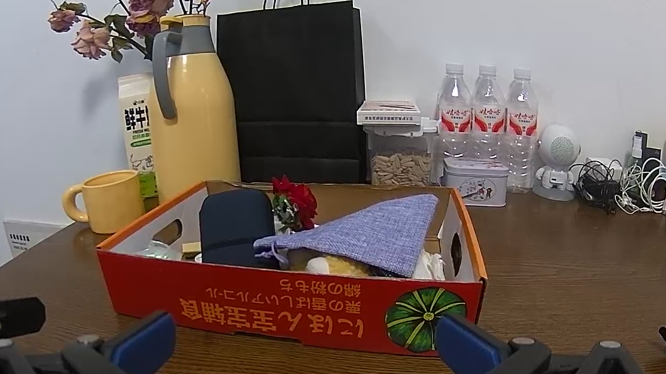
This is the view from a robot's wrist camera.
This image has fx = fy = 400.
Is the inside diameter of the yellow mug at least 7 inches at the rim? no
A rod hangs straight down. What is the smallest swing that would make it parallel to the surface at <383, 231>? 72°
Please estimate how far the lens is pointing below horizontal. 16°
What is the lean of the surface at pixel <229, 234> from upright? 59°
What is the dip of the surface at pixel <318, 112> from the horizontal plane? 86°
